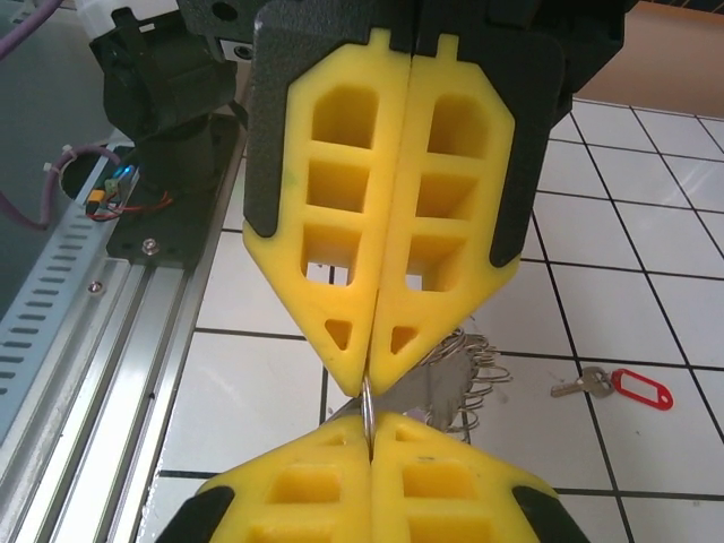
Of the red key @ x=617, y=386 and point x=412, y=113, is the latter farther from the camera?
No

Estimate the distance from the camera to point x=706, y=484. Report lengths in inches.
12.1 inches

What's the 3D distance point x=412, y=113 to the red key @ x=617, y=386? Report lengths in inches.
13.6 inches

Tell me the distance from the viewpoint to point x=89, y=231. Report lengths in inches.
14.4 inches

Please identify which of point x=433, y=204 and point x=217, y=221 is nearest the camera.
Point x=433, y=204

how far away is point x=346, y=233 from the camera in this shot
Report lengths in inches.
3.2 inches

How far back from the lens is point x=325, y=322? Report lengths in inches.
3.3 inches

Work out how far point x=89, y=231 is from point x=325, y=322. Report lengths in inches.
14.2 inches

